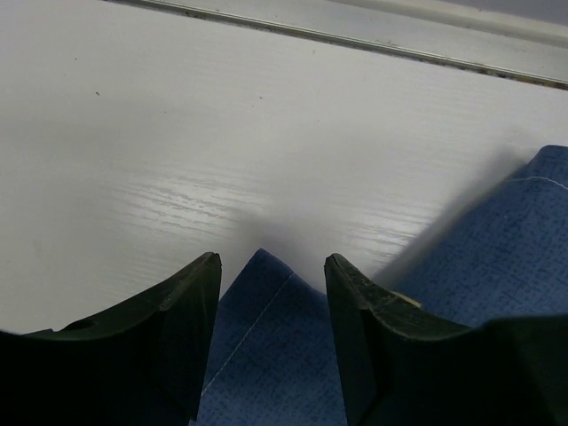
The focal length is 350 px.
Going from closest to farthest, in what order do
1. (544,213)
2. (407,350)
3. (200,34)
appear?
(407,350), (544,213), (200,34)

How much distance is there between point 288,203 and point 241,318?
0.064 metres

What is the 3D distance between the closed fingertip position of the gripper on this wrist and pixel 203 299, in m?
0.041

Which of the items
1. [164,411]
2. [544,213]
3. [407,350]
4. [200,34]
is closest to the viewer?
[407,350]

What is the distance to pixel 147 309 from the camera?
0.085 meters

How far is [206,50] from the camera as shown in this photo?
187 mm

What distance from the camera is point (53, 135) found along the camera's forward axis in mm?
187

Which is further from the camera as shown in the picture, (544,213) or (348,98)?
(348,98)

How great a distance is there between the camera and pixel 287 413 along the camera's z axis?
171 mm

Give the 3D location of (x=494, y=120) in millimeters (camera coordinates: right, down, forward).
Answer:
(114, -54, 189)

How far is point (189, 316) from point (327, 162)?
117 mm

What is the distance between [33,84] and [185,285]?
0.540 ft

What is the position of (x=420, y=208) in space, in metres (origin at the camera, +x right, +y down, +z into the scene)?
(0.073, -0.005, 0.189)

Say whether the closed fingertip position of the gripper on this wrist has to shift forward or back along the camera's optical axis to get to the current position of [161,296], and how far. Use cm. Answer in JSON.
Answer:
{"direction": "back", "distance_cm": 5.5}

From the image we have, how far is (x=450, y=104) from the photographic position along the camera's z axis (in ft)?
0.619

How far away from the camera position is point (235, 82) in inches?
7.37

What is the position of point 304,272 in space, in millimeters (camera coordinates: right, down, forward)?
(10, 29, 190)

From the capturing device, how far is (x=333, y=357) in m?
0.168

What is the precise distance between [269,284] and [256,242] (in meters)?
0.029

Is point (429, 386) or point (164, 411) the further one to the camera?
point (164, 411)

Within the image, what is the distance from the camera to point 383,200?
189 millimetres

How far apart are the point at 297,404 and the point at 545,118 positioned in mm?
202

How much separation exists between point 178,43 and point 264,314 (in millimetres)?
150

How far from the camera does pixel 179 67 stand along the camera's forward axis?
187mm

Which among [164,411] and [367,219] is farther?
[367,219]

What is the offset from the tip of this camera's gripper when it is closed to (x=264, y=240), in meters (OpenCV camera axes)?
(-0.006, -0.004, 0.040)

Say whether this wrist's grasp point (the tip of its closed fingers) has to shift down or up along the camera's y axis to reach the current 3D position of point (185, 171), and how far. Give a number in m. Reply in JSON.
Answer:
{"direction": "up", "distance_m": 0.041}
